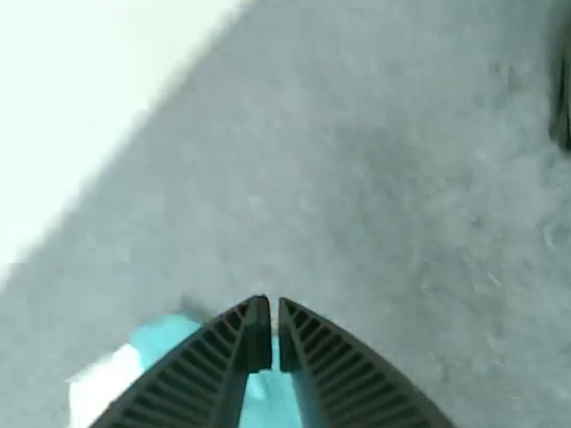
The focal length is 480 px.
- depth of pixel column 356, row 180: 39.2 cm
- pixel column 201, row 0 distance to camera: 46.4 cm
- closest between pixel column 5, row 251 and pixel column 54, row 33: Pixel column 54, row 33
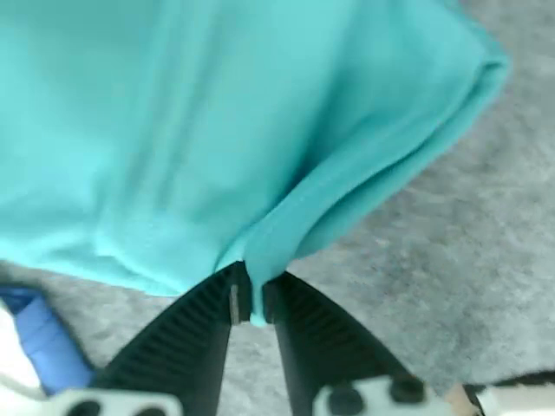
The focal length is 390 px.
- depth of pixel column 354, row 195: 13.3 cm
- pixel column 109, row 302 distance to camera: 16.7 cm
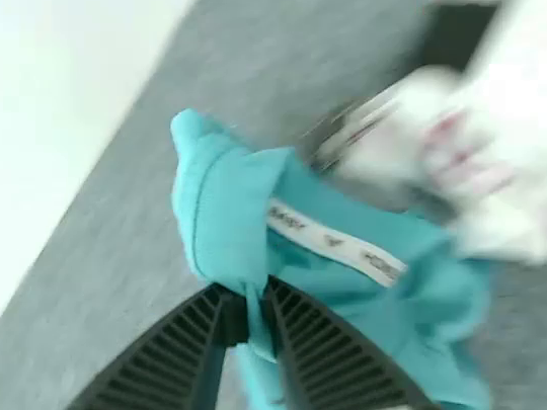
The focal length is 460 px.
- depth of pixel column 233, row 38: 46.7 cm
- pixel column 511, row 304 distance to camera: 30.6 cm
